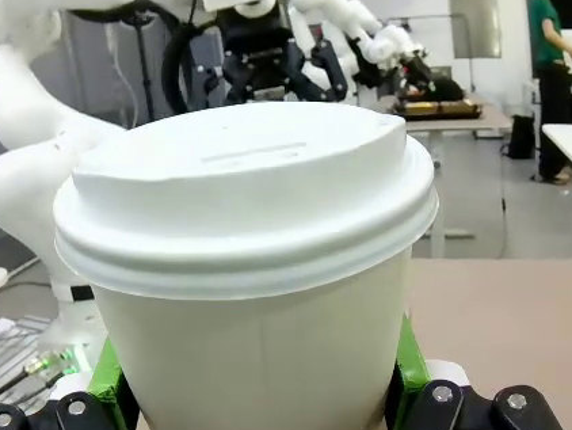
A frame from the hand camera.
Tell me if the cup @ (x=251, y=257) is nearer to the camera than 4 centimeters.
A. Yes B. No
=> B. No
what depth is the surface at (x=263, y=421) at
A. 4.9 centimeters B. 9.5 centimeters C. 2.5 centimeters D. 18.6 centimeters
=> B. 9.5 centimeters
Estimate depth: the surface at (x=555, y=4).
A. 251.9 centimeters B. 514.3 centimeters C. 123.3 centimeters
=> B. 514.3 centimeters
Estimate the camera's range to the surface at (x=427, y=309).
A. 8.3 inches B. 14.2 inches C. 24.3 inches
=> C. 24.3 inches
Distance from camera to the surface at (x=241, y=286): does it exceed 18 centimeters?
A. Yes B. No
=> B. No
